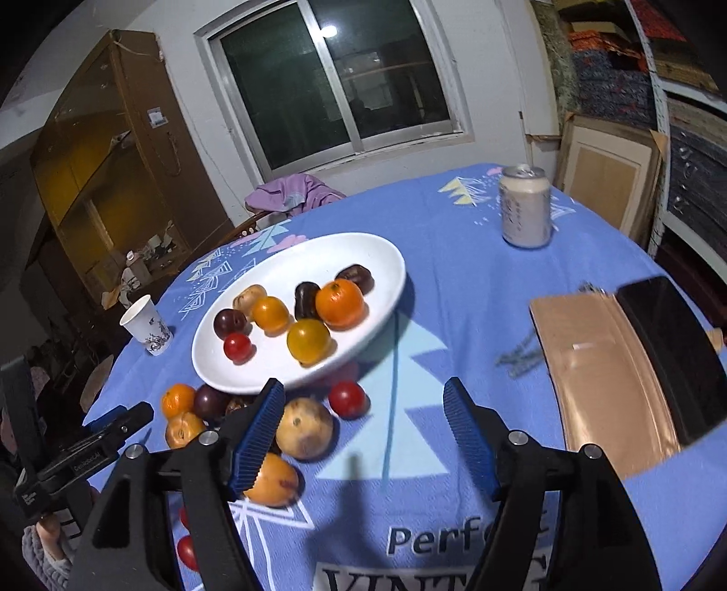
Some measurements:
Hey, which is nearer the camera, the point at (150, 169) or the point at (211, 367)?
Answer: the point at (211, 367)
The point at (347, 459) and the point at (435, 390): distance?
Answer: 8.0 cm
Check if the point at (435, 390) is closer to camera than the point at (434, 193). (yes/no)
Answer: yes
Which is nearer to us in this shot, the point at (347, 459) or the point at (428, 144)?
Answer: the point at (347, 459)
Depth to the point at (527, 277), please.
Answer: 25.2 cm
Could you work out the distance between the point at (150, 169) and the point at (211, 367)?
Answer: 117.2 cm
